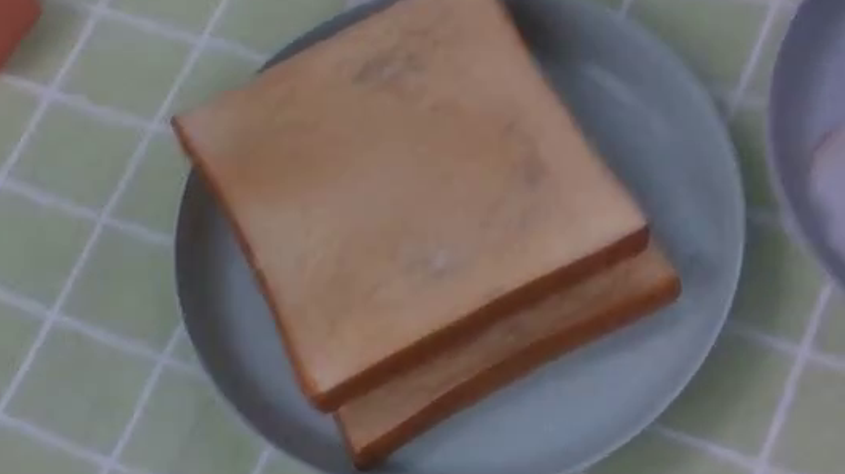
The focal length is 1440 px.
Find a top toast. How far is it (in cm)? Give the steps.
Location: (419, 193)
Opposite edges: (252, 261), (562, 103)
Apparent size = sqrt((562 - 252)**2 + (261 - 103)**2) = 348 px
Real size ~ 11.0 cm
Depth = focal length * real size / apparent size = 1440 * 11.0 / 348 = 45.5 cm
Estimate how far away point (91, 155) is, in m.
0.541
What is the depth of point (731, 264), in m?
0.449
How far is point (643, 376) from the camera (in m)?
0.454
